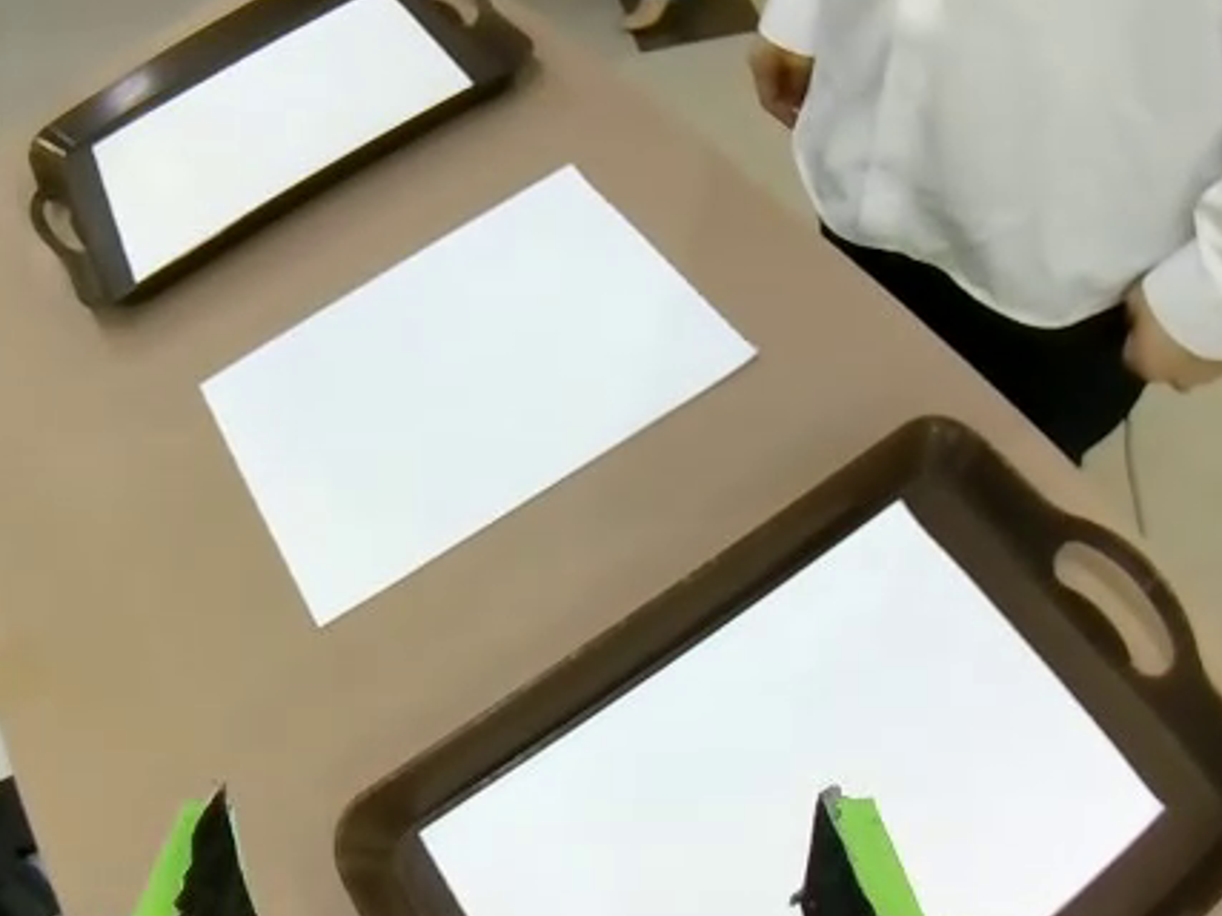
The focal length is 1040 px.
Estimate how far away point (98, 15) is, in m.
2.727
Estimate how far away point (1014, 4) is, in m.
0.519
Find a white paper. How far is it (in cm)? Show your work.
Pixel: (510, 350)
Edge pixels: (259, 506), (663, 261)
Span in the image = sqrt((663 - 259)^2 + (506 - 261)^2) = 472 px
Actual span ≈ 29.2 cm
Depth = focal length * actual span / span in the image = 1040 * 29.2 / 472 = 64.3 cm
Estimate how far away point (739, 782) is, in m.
0.468
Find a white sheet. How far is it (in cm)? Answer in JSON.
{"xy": [359, 70], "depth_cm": 79.3}
